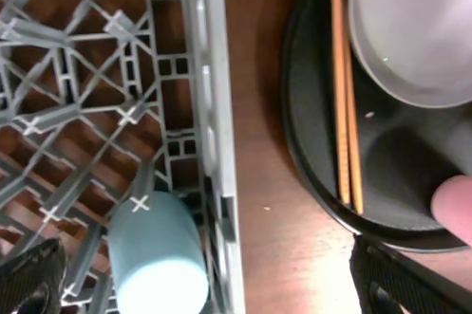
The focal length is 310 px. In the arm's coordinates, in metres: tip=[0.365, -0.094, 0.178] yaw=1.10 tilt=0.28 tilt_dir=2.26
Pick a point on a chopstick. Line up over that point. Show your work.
Chopstick: at (349, 154)
Where the gripper would land: (187, 143)
Gap right in the image ≈ 0.154 m
Gap up in the image ≈ -0.015 m
Image right, in the arm's axes = (cos(yaw), sin(yaw)) = (cos(1.10), sin(1.10)) = (0.454, 0.891)
Image up, in the arm's axes = (-sin(yaw), cos(yaw)) = (-0.891, 0.454)
Move = gap right × image right + gap up × image up = 0.154 × (0.454, 0.891) + (-0.015) × (-0.891, 0.454) = (0.083, 0.130) m
Goal = tip + move = (0.365, -0.094) + (0.083, 0.130) = (0.448, 0.036) m
Length of the move = √(0.083² + 0.130²) = 0.154 m
Lined up before the move (within 0.02 m)? 0.154 ≥ 0.02, so no
